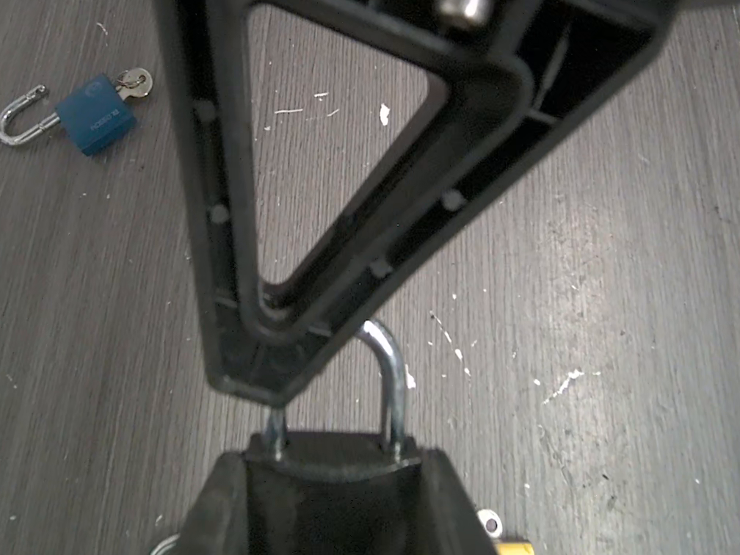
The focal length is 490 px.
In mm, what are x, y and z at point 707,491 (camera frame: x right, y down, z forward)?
(152, 88, 254)

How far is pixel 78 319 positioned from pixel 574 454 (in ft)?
0.84

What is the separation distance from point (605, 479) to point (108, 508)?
233 millimetres

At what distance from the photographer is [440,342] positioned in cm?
26.1

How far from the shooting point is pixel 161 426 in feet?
0.81

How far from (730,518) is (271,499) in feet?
0.81

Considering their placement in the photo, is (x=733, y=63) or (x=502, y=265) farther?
(x=733, y=63)

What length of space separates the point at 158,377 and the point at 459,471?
15.4cm

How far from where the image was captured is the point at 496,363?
0.26 m

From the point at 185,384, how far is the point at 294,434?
173 millimetres

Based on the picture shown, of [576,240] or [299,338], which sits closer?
[299,338]

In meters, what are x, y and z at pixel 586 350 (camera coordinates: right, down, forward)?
(0.107, 0.031, 0.263)

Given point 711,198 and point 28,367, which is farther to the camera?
point 711,198

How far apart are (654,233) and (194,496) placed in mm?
265

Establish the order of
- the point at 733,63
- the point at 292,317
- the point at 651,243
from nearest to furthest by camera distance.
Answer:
1. the point at 292,317
2. the point at 651,243
3. the point at 733,63

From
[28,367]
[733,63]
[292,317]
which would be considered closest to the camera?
[292,317]

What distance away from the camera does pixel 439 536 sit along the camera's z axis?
0.08 meters

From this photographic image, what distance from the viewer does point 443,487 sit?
0.286 feet

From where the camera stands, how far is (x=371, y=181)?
9.1cm

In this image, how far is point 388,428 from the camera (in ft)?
0.33

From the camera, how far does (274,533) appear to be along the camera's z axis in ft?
0.31

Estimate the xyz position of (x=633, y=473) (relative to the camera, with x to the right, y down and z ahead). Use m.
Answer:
(0.120, 0.082, 0.254)

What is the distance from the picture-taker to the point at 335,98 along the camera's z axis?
0.28 meters
